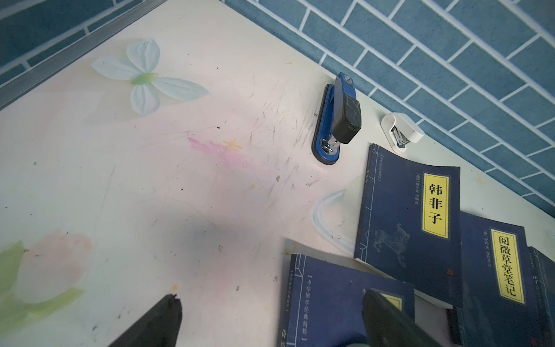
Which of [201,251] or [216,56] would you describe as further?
[216,56]

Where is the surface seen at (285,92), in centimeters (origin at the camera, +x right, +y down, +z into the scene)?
(2.1, -13.4, 29.9)

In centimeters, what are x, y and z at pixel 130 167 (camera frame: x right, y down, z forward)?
(-13.4, -1.6, 18.5)

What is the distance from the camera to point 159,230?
6.76 inches

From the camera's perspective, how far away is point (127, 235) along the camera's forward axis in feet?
0.53

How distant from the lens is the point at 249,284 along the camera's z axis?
0.18 m

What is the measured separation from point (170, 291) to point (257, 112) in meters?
0.21

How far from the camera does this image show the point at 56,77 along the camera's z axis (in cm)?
19.6

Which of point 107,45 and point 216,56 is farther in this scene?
point 216,56

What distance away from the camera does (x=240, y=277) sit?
7.00 inches

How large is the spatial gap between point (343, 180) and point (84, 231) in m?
0.27

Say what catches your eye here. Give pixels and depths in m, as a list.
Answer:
- stapler (339,116): 0.235 m
- book (330,300): 0.177 m

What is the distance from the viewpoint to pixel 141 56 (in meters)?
0.24

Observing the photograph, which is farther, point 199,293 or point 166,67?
point 166,67

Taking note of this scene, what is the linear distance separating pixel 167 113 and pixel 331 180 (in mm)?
214

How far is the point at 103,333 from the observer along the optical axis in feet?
0.44

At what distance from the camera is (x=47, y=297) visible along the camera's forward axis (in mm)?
133

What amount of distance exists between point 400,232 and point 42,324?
0.34m
